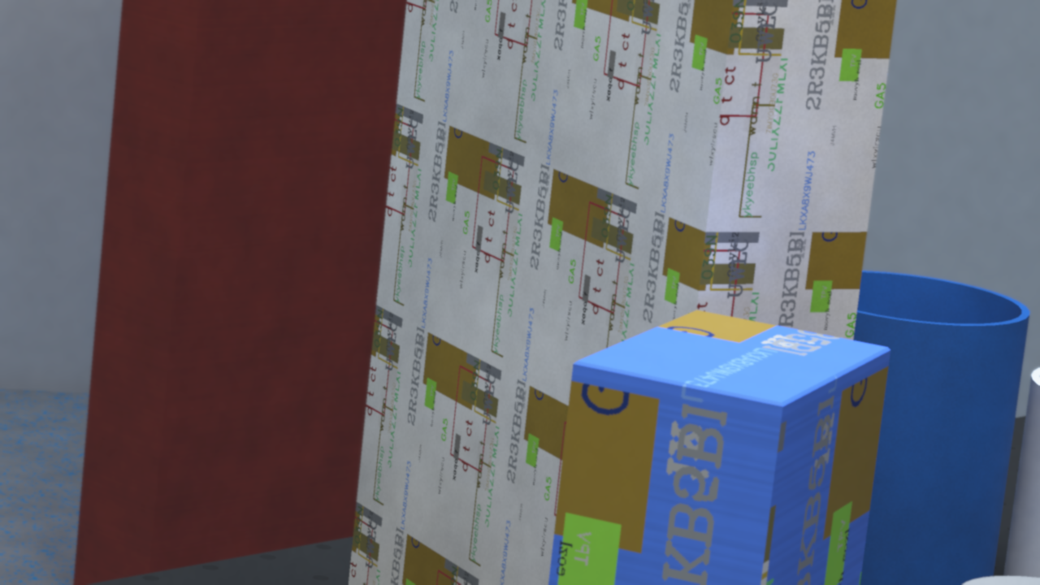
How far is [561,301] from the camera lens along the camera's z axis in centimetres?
113.5

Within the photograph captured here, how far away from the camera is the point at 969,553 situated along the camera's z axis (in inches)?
53.54

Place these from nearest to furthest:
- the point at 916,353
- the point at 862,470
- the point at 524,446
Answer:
the point at 862,470 < the point at 524,446 < the point at 916,353

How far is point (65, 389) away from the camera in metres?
4.537

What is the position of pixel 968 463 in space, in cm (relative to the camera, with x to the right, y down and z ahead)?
(16.7, 6.4, 134.8)

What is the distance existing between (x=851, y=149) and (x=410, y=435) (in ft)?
0.718

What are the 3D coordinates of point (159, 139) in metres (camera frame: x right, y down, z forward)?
(-0.353, -0.150, 3.540)

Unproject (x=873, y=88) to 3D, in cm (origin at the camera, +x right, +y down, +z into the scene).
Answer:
(10.6, -6.1, 107.8)

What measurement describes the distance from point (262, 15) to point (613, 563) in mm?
2607

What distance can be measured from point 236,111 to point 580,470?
102.33 inches

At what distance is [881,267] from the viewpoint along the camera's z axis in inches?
185.30

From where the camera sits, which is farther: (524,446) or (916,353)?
(916,353)

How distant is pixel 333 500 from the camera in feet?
12.384

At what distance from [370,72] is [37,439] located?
856 mm

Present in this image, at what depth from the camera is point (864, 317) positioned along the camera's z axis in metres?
1.335

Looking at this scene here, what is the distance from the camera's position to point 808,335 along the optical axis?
1.039 metres

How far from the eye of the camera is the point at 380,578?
1245 millimetres

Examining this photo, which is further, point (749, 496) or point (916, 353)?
point (916, 353)

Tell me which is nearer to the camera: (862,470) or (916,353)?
(862,470)

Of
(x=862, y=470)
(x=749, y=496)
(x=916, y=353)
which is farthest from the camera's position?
(x=916, y=353)

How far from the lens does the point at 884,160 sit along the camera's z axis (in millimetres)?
4674

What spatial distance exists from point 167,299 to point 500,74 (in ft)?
7.904

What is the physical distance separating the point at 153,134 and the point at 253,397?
0.975 ft
